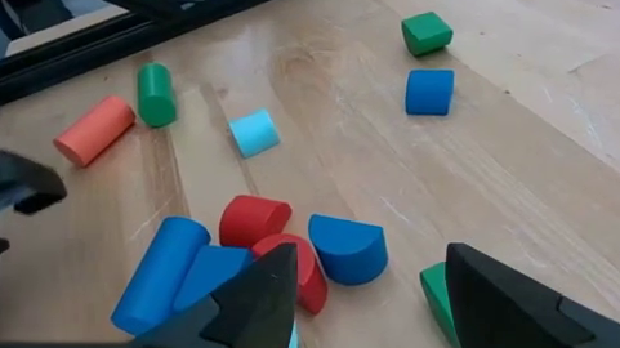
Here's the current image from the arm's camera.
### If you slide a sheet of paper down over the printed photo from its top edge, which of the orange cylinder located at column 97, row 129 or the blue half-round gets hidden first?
the orange cylinder

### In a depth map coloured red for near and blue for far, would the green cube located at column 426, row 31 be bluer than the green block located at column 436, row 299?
yes

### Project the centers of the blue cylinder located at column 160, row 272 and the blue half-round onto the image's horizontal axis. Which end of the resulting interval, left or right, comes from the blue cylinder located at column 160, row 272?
left

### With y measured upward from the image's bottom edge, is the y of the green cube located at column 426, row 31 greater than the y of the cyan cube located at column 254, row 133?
yes

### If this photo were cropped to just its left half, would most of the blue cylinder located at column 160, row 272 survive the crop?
yes

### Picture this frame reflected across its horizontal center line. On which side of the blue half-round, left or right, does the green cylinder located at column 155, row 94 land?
left

